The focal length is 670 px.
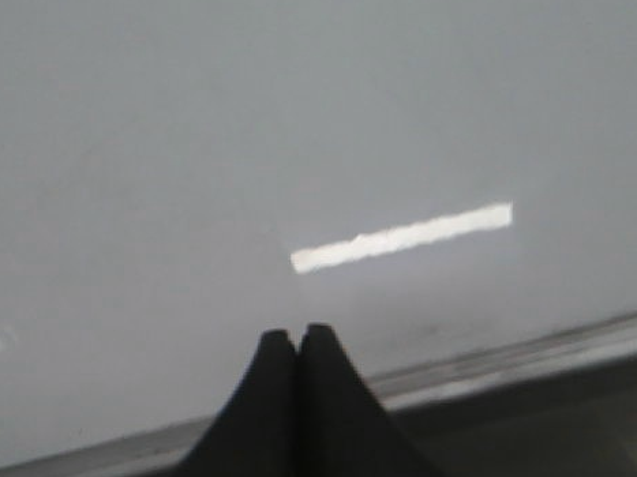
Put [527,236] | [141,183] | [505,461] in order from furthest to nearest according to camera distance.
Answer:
[505,461], [141,183], [527,236]

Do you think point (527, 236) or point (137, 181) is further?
point (137, 181)

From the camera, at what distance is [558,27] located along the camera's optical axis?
301mm

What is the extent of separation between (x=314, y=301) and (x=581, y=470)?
7.06 inches

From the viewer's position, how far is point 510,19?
303 mm

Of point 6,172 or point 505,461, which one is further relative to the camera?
point 505,461

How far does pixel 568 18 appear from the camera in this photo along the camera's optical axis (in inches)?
11.81

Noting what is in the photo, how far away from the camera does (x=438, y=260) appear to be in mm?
306

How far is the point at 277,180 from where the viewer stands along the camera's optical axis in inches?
12.41

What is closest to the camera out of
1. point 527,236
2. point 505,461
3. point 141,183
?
point 527,236

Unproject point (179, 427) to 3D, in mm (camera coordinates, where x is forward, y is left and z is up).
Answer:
(317, 65, -87)

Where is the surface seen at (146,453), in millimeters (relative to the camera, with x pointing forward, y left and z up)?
(315, 79, -99)

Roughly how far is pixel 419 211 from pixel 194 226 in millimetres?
107

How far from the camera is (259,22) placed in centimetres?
31.6

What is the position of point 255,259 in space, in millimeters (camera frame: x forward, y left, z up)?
(316, 30, -10)

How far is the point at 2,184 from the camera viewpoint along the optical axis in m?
0.334

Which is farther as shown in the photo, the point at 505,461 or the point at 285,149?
the point at 505,461

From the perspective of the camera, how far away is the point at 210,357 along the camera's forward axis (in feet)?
1.038

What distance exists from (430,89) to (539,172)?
0.062 meters

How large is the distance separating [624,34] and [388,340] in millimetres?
172

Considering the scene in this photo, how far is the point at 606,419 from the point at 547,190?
13.0cm

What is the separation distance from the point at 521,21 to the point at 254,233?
157 mm

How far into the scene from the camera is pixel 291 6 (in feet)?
1.031
